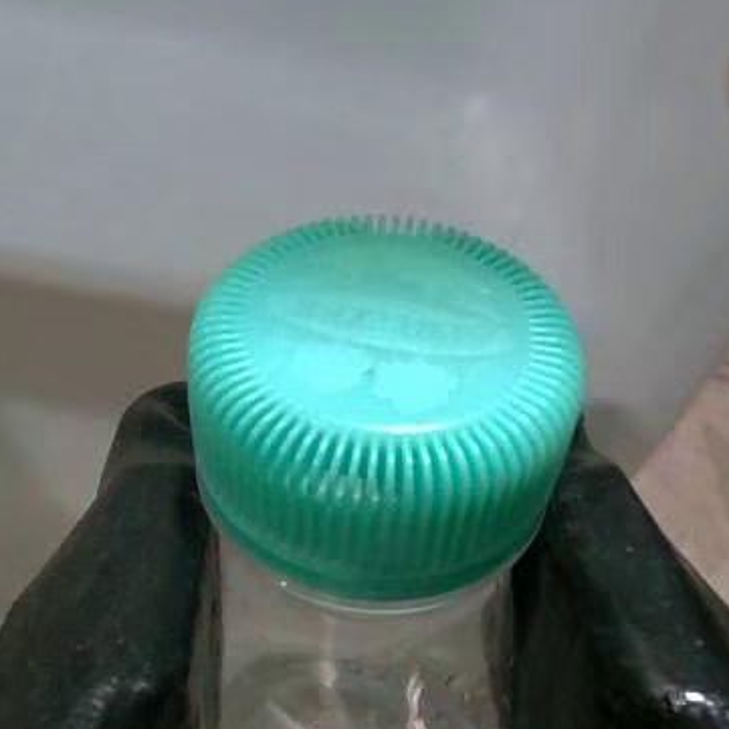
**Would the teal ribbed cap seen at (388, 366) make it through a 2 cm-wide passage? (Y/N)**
N

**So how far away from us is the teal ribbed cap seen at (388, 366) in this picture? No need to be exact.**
7 cm

